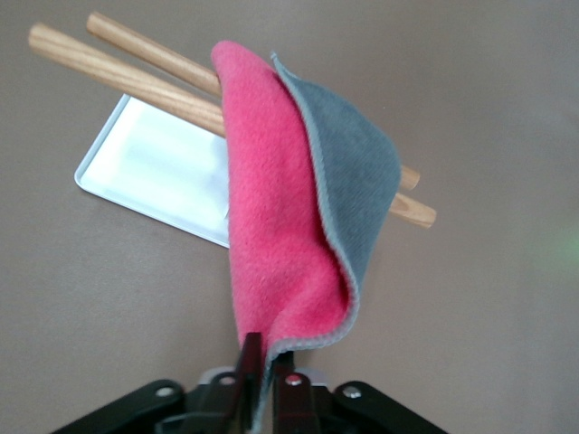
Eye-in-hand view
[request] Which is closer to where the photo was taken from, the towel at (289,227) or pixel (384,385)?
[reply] the towel at (289,227)
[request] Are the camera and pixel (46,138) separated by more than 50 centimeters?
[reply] no
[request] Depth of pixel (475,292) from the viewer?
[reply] around 36.7 centimeters
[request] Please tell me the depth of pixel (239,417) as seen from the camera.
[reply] around 10.3 centimeters
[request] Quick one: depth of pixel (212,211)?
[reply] around 30.5 centimeters
